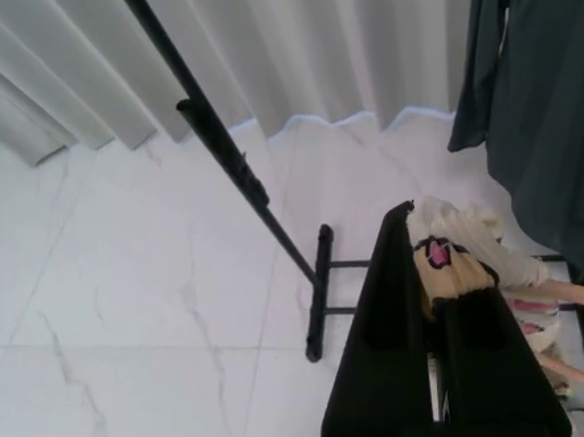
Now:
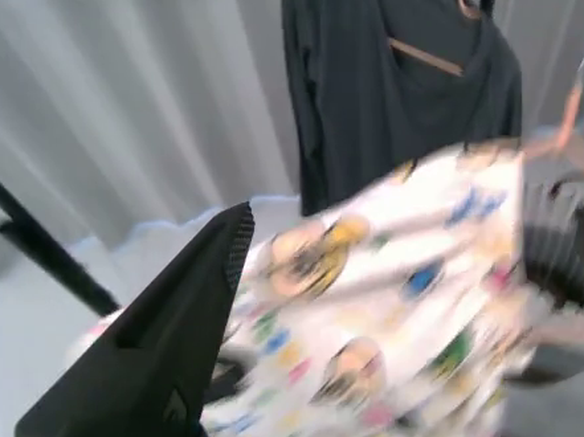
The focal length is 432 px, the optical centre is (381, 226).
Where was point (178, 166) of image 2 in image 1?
[341, 63]
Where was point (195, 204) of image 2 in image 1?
[349, 105]
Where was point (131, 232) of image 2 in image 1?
[288, 121]
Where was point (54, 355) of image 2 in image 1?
[211, 221]
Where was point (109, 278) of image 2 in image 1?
[262, 165]
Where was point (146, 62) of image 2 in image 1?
out of view
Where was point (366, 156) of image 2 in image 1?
[562, 92]
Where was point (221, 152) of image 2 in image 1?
[386, 55]
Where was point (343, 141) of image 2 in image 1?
[538, 67]
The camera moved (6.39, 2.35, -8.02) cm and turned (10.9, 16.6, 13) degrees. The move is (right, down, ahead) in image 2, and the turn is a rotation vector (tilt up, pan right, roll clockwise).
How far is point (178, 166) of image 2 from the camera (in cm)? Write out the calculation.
In image 1: (341, 63)
Lens distortion: small
With the camera's turn undone = (341, 63) rotated by (-10.9, -16.6, -13) degrees = (185, 170)
Shift in x = 185 - 178 = 7 px, too small to triangulate
Estimated depth ≈ 139.6 cm
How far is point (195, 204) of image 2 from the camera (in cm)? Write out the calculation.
In image 1: (349, 105)
Lens distortion: small
With the camera's turn undone = (349, 105) rotated by (-10.9, -16.6, -13) degrees = (202, 210)
Shift in x = 202 - 195 = 7 px, too small to triangulate
Estimated depth ≈ 153.2 cm
